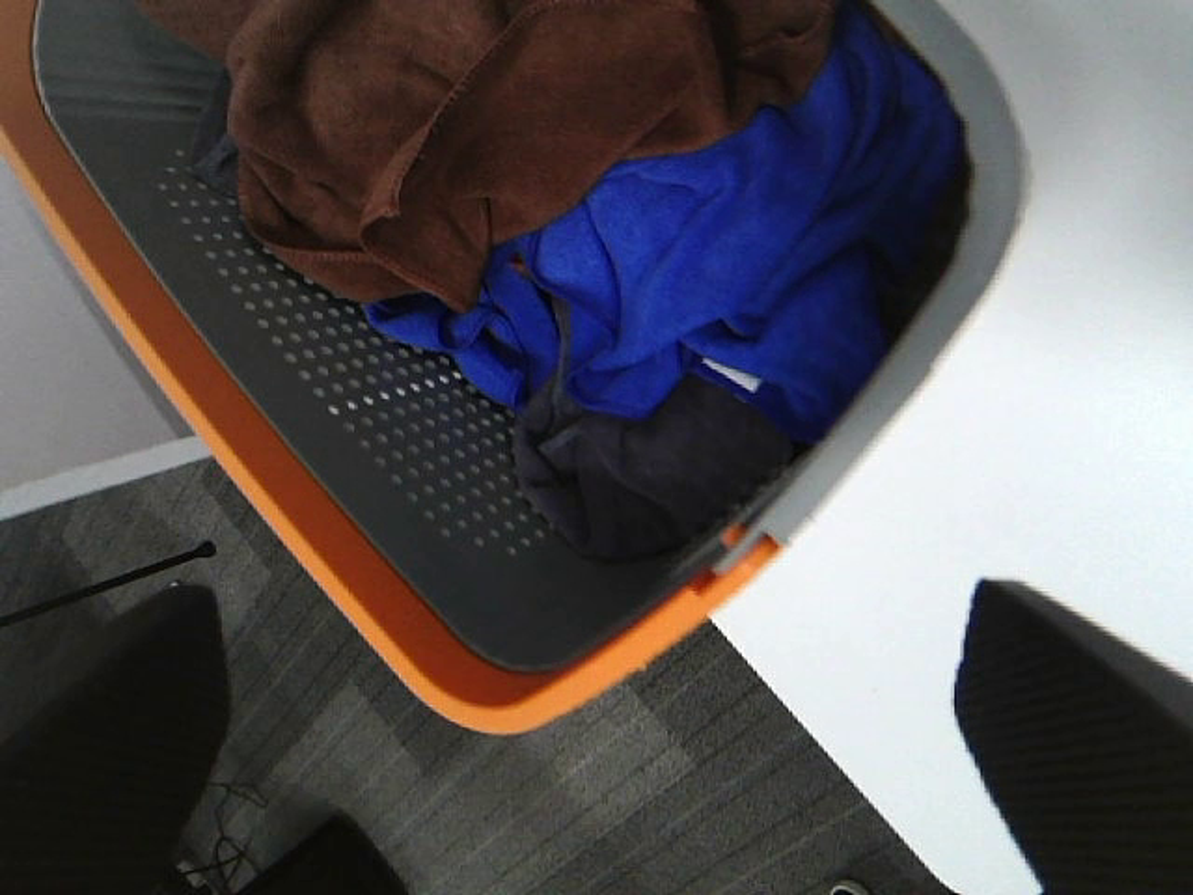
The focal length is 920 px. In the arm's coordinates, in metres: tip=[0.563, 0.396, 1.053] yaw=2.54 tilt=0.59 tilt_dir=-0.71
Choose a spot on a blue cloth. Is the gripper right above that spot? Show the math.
Blue cloth: at (742, 252)
Going straight down, the gripper lands at: (876, 414)
Offset right in the picture ≈ -0.083 m
Offset up in the picture ≈ 0.020 m
Picture right, in the arm's axes = (cos(yaw), sin(yaw)) = (cos(2.54), sin(2.54)) = (-0.824, 0.566)
Picture up, in the arm's axes = (-sin(yaw), cos(yaw)) = (-0.566, -0.824)
Move = offset right × picture right + offset up × picture up = -0.083 × (-0.824, 0.566) + 0.020 × (-0.566, -0.824) = (0.057, -0.063) m
Target = tip + move = (0.563, 0.396) + (0.057, -0.063) = (0.620, 0.333) m
Length of the move = √(0.057² + (-0.063)²) = 0.085 m
Lined up (within 0.02 m)? 0.085 ≥ 0.02, so no
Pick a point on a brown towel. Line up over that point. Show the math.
Brown towel: at (494, 125)
Going straight down, the gripper lands at: (876, 414)
Offset right in the picture ≈ -0.189 m
Offset up in the picture ≈ 0.062 m
Picture right, in the arm's axes = (cos(yaw), sin(yaw)) = (cos(2.54), sin(2.54)) = (-0.824, 0.566)
Picture up, in the arm's axes = (-sin(yaw), cos(yaw)) = (-0.566, -0.824)
Move = offset right × picture right + offset up × picture up = -0.189 × (-0.824, 0.566) + 0.062 × (-0.566, -0.824) = (0.121, -0.158) m
Target = tip + move = (0.563, 0.396) + (0.121, -0.158) = (0.684, 0.238) m
Length of the move = √(0.121² + (-0.158)²) = 0.199 m
Already lined up (within 0.02 m)? 0.199 ≥ 0.02, so no
